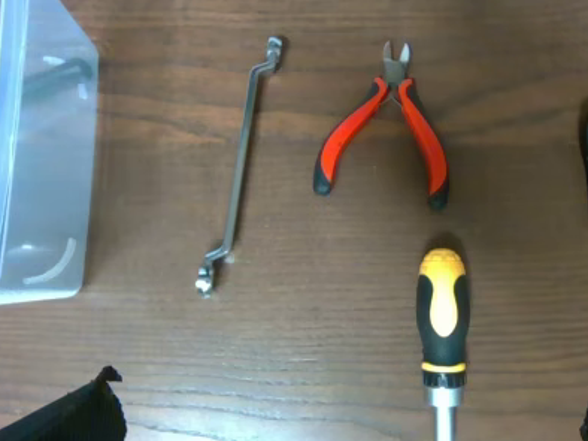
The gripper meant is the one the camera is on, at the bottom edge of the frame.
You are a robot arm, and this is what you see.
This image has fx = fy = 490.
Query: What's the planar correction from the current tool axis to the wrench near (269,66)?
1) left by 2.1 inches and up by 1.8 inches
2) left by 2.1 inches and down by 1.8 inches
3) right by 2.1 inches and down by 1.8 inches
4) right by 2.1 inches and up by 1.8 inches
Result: 1)
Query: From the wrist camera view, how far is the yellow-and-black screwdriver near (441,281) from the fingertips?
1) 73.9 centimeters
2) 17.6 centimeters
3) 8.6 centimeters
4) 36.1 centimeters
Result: 2)
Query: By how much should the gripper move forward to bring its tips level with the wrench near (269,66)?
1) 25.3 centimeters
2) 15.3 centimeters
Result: 1)
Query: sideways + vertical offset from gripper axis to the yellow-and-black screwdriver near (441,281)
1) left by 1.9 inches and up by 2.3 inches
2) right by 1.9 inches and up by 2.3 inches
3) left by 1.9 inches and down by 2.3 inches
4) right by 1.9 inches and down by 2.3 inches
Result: 4)
